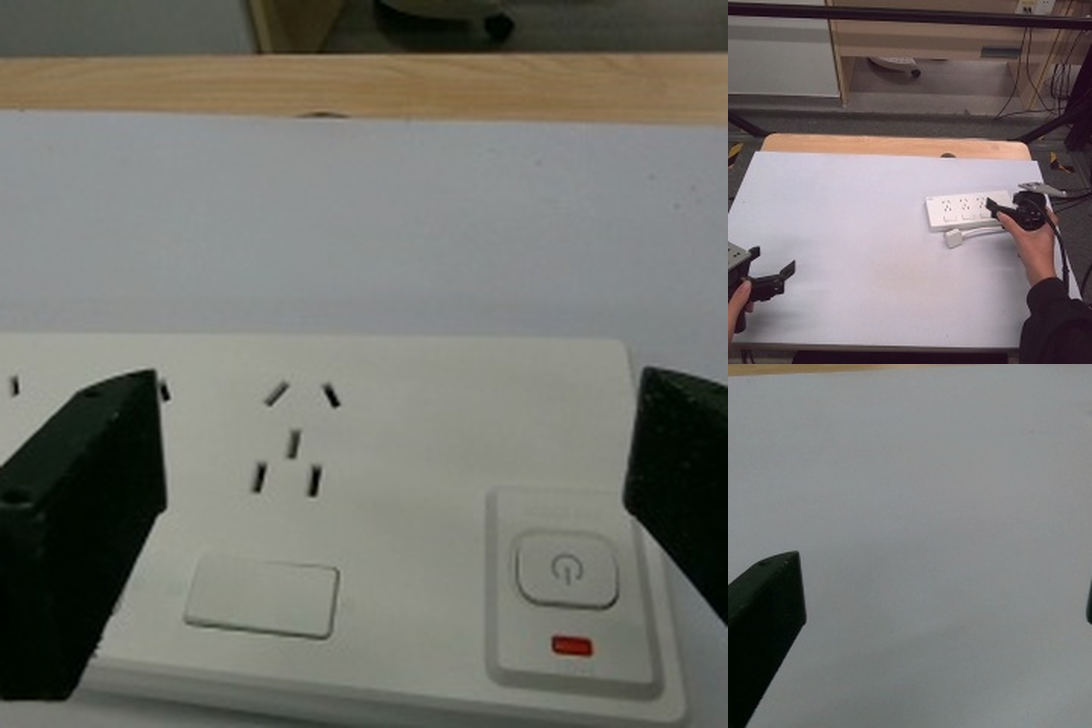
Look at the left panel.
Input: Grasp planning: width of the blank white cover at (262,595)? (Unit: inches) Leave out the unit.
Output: 0.5
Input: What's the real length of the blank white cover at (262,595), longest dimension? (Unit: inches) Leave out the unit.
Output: 1.2
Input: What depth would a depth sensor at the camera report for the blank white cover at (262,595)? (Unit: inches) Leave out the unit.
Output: 5.1
